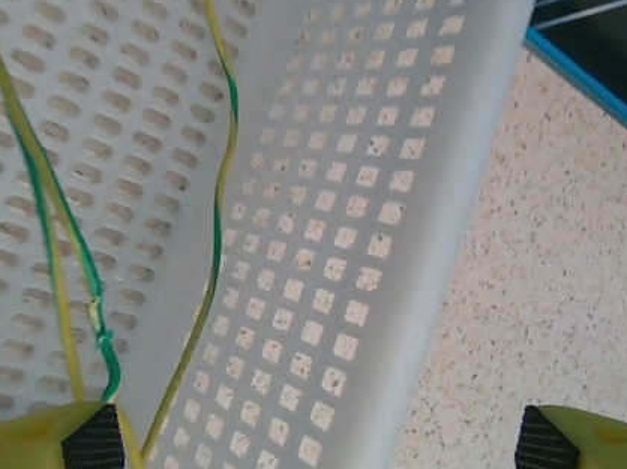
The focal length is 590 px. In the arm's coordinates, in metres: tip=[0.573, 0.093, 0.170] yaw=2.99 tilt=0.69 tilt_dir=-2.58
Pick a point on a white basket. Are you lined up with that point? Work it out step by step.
White basket: at (375, 62)
Where the gripper would land if lowered straight down: (113, 292)
Error right in the picture ~ 0.078 m
Error up in the picture ~ 0.085 m
Picture right, in the arm's axes = (cos(yaw), sin(yaw)) = (cos(2.99), sin(2.99)) = (-0.989, 0.151)
Picture up, in the arm's axes = (-sin(yaw), cos(yaw)) = (-0.151, -0.989)
Move = error right * picture right + error up * picture up = 0.078 * (-0.989, 0.151) + 0.085 * (-0.151, -0.989) = (-0.090, -0.072) m
Target = tip + move = (0.573, 0.093) + (-0.090, -0.072) = (0.483, 0.021) m
Distance to move = sqrt((-0.090)**2 + (-0.072)**2) = 0.115 m
Lined up (within 0.02 m)? 0.115 >= 0.02, so no
